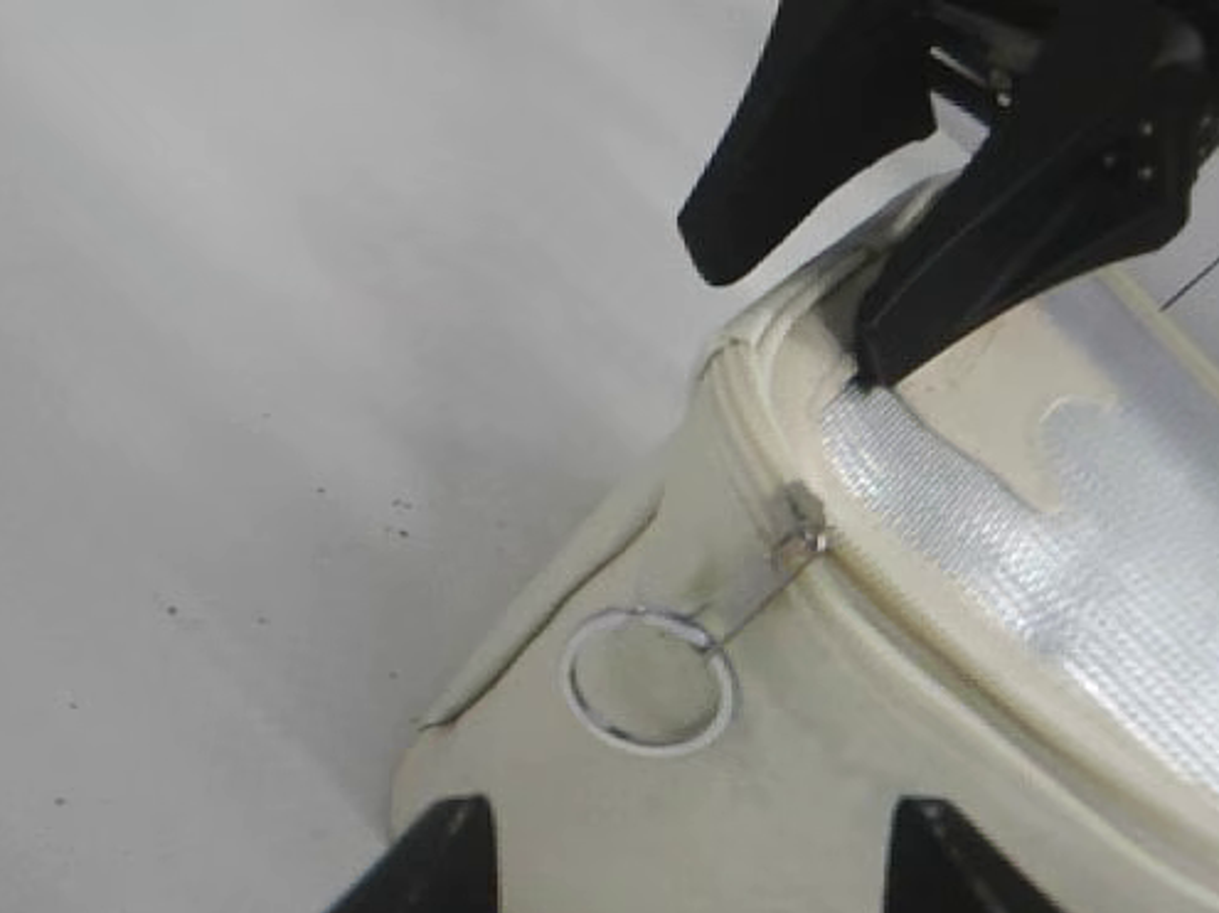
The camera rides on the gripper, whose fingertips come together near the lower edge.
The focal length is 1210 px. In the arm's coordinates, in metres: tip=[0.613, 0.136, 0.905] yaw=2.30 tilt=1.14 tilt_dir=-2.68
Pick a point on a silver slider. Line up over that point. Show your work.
Silver slider: at (801, 522)
Spot straight below the gripper: below the image
Offset right in the image ≈ 0.028 m
Offset up in the image ≈ 0.074 m
Image right, in the arm's axes = (cos(yaw), sin(yaw)) = (cos(2.30), sin(2.30)) = (-0.666, 0.746)
Image up, in the arm's axes = (-sin(yaw), cos(yaw)) = (-0.746, -0.666)
Move = offset right × image right + offset up × image up = 0.028 × (-0.666, 0.746) + 0.074 × (-0.746, -0.666) = (-0.074, -0.028) m
Target = tip + move = (0.613, 0.136) + (-0.074, -0.028) = (0.539, 0.108) m
Distance to move = √((-0.074)² + (-0.028)²) = 0.079 m
Lined up before the move (within 0.02 m)? 0.079 ≥ 0.02, so no
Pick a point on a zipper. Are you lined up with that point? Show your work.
Zipper: at (863, 594)
Spot straight below the gripper: below the image
Offset right in the image ≈ 0.042 m
Offset up in the image ≈ 0.066 m
Image right, in the arm's axes = (cos(yaw), sin(yaw)) = (cos(2.30), sin(2.30)) = (-0.666, 0.746)
Image up, in the arm's axes = (-sin(yaw), cos(yaw)) = (-0.746, -0.666)
Move = offset right × image right + offset up × image up = 0.042 × (-0.666, 0.746) + 0.066 × (-0.746, -0.666) = (-0.077, -0.013) m
Target = tip + move = (0.613, 0.136) + (-0.077, -0.013) = (0.536, 0.123) m
Distance to move = √((-0.077)² + (-0.013)²) = 0.078 m
Lined up (within 0.02 m)? 0.078 ≥ 0.02, so no
